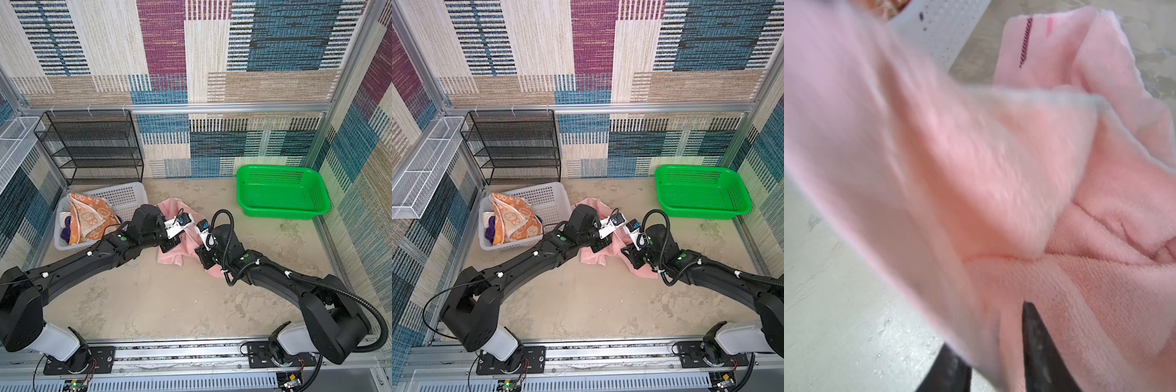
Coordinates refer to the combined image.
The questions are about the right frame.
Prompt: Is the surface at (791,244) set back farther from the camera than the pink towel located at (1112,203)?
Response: Yes.

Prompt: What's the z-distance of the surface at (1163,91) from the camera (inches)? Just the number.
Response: 8

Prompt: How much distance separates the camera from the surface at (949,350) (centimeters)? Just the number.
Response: 7

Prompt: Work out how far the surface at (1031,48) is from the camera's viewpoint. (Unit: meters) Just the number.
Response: 0.28

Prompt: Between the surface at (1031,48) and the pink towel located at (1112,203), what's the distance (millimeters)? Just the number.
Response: 229

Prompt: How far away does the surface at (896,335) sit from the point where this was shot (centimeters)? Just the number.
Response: 20

